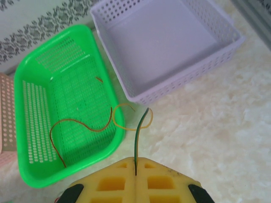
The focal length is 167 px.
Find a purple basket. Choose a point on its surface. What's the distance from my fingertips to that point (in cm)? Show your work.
Where the fingertips would meet: at (136, 166), depth ≈ 9.3 cm
Purple basket: at (169, 42), depth ≈ 44.5 cm
Ahead = object depth − fingertip depth = 44.5 − 9.3 = 35.2 cm
Right of the fingertips ≈ 9.1 cm
Down from the fingertips ≈ -19.7 cm
Distance = √(ahead² + right² + down²) = √(35.2² + 9.1² + (-19.7)²) = 41.4 cm
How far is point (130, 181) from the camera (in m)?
0.066
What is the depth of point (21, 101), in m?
0.441
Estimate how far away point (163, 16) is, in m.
0.481
